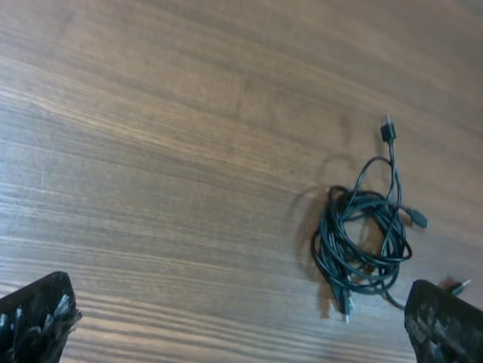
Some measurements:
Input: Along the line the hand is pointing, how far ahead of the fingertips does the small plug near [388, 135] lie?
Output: Approx. 27.5 cm.
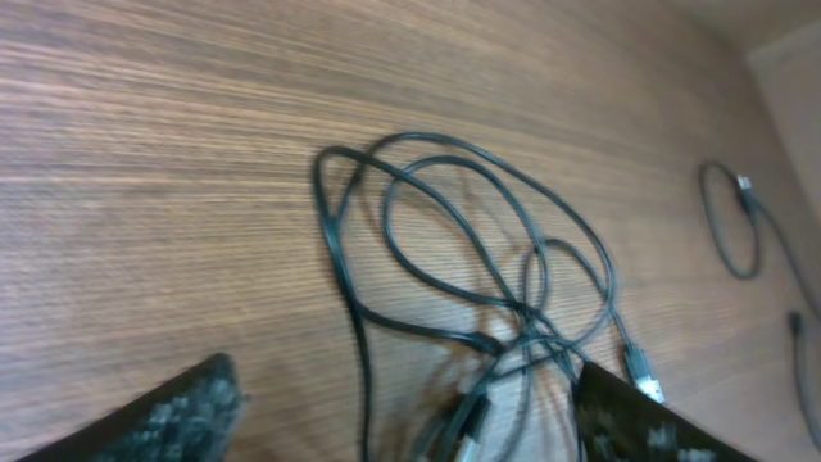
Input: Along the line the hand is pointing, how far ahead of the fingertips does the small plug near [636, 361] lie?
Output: Approx. 11.2 cm.
